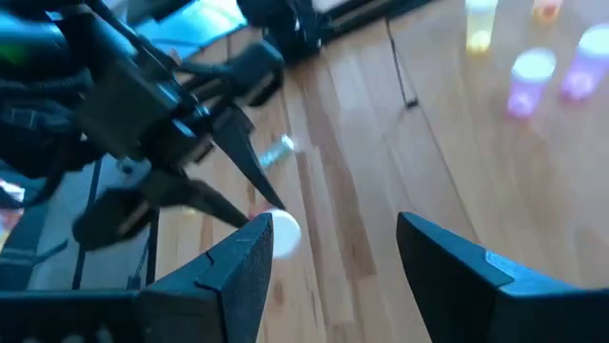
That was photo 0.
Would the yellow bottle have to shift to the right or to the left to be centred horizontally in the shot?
left
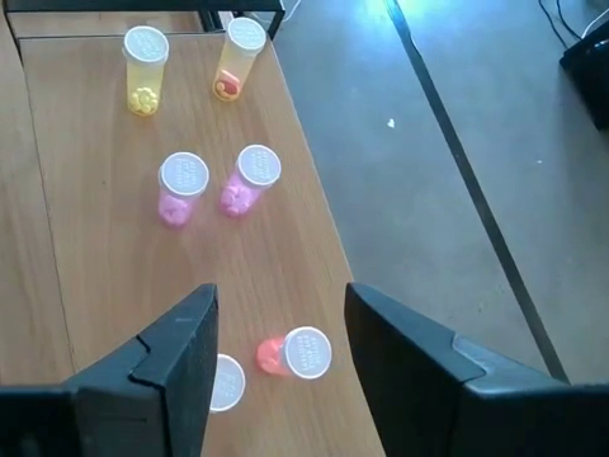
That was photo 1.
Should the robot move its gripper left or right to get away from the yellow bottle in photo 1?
right
